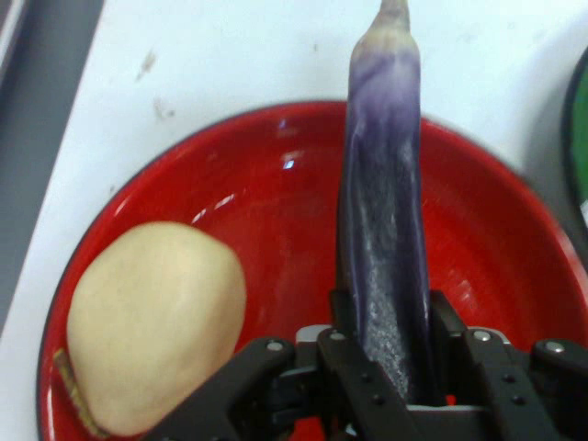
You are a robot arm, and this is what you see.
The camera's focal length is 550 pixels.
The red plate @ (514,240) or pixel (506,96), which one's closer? the red plate @ (514,240)
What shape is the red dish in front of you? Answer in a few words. Round, like a circle
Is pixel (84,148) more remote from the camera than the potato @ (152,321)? yep
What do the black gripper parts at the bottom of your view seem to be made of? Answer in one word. Plastic
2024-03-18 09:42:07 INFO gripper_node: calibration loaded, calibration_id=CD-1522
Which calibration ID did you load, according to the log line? The calibration ID I loaded is CD-1522.
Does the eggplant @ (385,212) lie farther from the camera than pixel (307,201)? nope
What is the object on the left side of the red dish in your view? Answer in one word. Potato
